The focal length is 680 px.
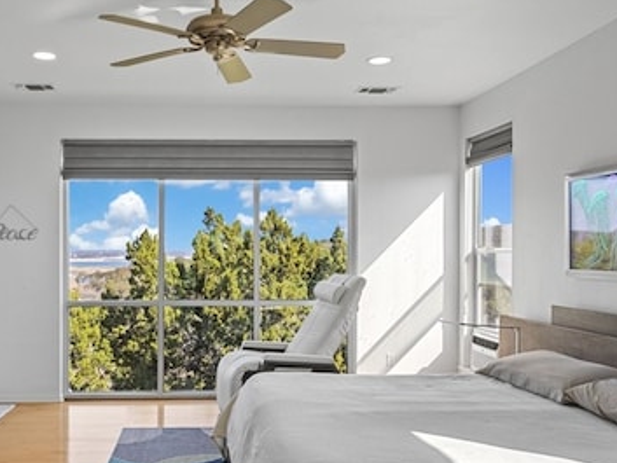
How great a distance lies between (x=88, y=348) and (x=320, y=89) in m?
2.90

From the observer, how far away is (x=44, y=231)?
5411 millimetres

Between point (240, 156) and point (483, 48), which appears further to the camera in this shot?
point (240, 156)

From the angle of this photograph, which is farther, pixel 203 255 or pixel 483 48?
pixel 203 255

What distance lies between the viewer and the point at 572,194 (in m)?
4.20

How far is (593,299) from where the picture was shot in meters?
3.99

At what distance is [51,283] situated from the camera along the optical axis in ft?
17.7

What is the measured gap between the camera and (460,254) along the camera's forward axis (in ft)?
19.7

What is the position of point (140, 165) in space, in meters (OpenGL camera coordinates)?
(-1.40, 0.56, -5.62)

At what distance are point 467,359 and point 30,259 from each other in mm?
3719

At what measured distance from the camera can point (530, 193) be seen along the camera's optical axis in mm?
4793

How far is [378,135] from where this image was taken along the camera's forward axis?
19.4 feet

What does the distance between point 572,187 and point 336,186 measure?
7.36 feet

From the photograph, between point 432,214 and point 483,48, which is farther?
point 432,214

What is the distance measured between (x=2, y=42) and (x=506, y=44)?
2923 mm

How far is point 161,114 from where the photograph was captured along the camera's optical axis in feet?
18.5

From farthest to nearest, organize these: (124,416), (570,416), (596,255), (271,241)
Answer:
(271,241), (124,416), (596,255), (570,416)

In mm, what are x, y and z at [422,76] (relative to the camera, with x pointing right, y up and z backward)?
(764, 1068, -4916)

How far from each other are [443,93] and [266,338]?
2.47m

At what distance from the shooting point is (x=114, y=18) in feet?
9.14

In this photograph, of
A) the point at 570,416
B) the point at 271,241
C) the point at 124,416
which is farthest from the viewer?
the point at 271,241

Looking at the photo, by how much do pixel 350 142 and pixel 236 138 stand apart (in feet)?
3.17

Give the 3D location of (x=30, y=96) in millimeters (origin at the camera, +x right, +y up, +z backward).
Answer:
(-2199, 1070, -5234)
